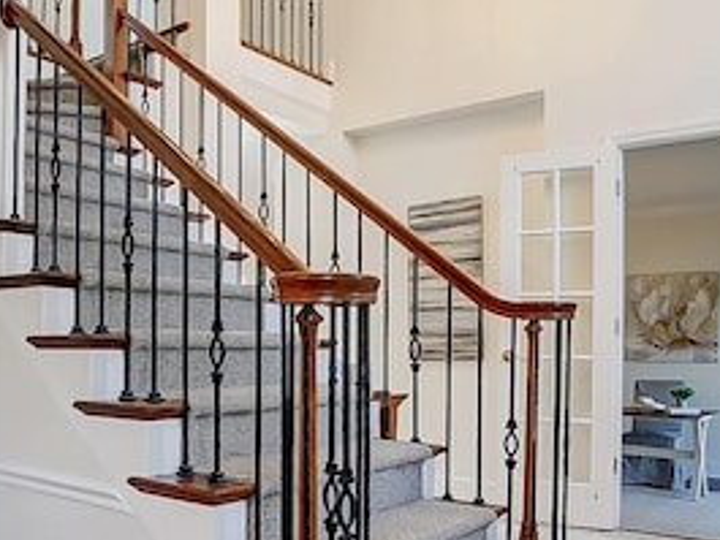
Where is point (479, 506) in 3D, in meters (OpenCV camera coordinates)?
(0.41, 0.84, 2.73)

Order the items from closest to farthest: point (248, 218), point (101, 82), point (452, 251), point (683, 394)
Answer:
point (248, 218) < point (101, 82) < point (452, 251) < point (683, 394)

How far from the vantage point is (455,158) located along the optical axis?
534cm

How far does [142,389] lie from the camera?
2.36 m

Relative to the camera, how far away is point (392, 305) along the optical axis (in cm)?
538

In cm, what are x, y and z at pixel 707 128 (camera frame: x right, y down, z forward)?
(176, -70, 435)

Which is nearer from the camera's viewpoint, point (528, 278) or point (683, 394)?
point (528, 278)

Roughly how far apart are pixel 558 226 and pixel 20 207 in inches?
118

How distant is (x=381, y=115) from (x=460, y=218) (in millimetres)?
881

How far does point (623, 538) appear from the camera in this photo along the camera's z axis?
4.14m

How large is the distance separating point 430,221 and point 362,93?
100cm

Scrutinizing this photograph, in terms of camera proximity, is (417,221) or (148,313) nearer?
(148,313)

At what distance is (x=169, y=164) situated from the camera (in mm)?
2156

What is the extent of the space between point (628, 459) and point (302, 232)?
342cm

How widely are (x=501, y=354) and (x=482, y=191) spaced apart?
107 centimetres

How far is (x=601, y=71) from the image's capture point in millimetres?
4661

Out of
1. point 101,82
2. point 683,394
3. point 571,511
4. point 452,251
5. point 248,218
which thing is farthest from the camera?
point 683,394

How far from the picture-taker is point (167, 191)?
13.3 ft

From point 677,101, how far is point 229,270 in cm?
252

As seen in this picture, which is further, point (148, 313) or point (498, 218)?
point (498, 218)

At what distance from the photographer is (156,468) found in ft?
6.69

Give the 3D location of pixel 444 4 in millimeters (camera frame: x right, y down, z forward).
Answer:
(499, -1654, 5252)

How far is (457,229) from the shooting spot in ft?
17.2
